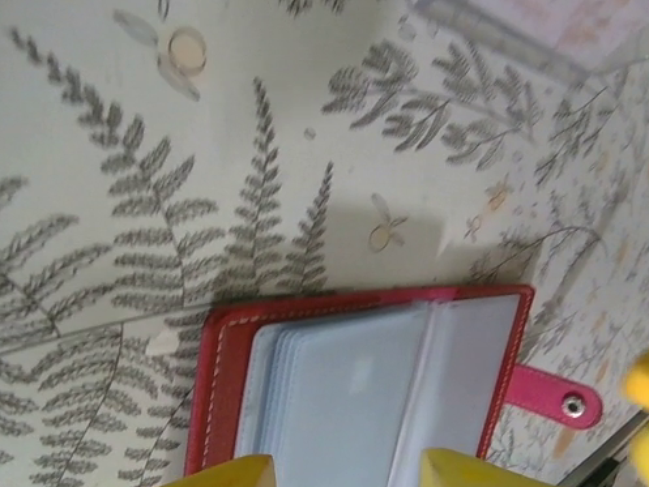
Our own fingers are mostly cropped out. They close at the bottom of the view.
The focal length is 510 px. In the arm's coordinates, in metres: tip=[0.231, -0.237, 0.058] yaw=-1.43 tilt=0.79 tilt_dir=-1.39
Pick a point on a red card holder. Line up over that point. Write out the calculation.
Red card holder: pixel (231, 328)
Going straight down, the gripper lands at: (234, 395)
Gap right in the image: about 0.001 m
Gap up in the image: about 0.017 m
Image right, in the arm's axes = (cos(yaw), sin(yaw)) = (cos(-1.43), sin(-1.43)) = (0.140, -0.990)
Image up, in the arm's axes = (-sin(yaw), cos(yaw)) = (0.990, 0.140)
Move = gap right * image right + gap up * image up = 0.001 * (0.140, -0.990) + 0.017 * (0.990, 0.140) = (0.017, 0.001) m
Target = tip + move = (0.231, -0.237) + (0.017, 0.001) = (0.248, -0.236) m
Distance to move = sqrt(0.017^2 + 0.001^2) = 0.017 m
Lined up before moving (within 0.02 m)? 0.017 < 0.02, so yes
